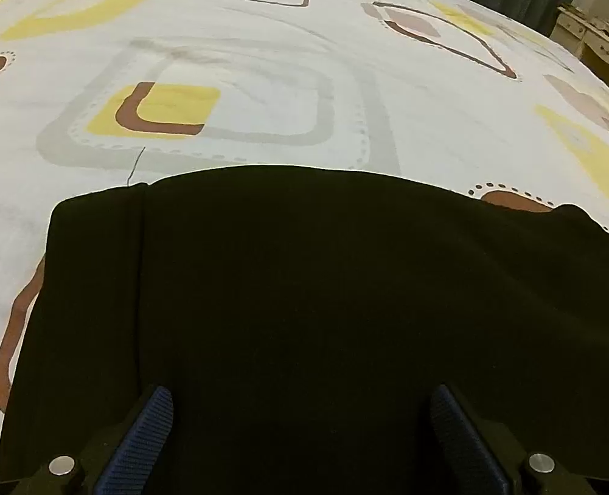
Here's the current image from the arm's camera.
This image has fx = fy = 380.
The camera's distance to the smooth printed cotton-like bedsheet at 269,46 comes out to 33.8 centimeters.
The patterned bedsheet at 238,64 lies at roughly 29.9 centimeters from the camera.
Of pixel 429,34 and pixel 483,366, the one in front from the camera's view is pixel 483,366.
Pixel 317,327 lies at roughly 12.9 centimeters from the camera.
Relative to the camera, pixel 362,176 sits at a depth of 18.1 centimeters.
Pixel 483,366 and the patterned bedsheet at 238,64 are 29.8 centimeters apart.
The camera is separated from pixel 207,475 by 9.4 centimeters.
